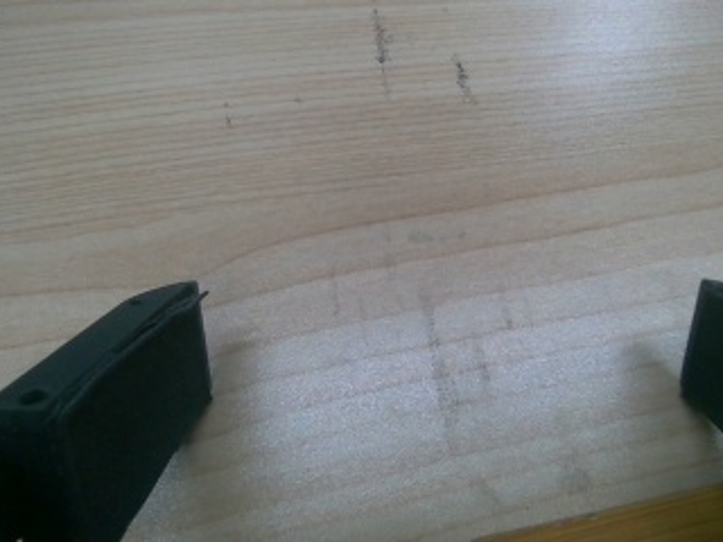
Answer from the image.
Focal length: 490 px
From where the picture was taken, the surface at [288, 366] is about 0.106 meters away.
From where the picture was taken, the surface at [550, 249] is about 0.113 meters away.
From where the picture was taken, the surface at [116, 497] is about 0.065 meters away.
From where the picture was taken, the surface at [100, 80] is about 0.144 meters away.
From where the picture was taken, the surface at [500, 416] is about 0.099 meters away.
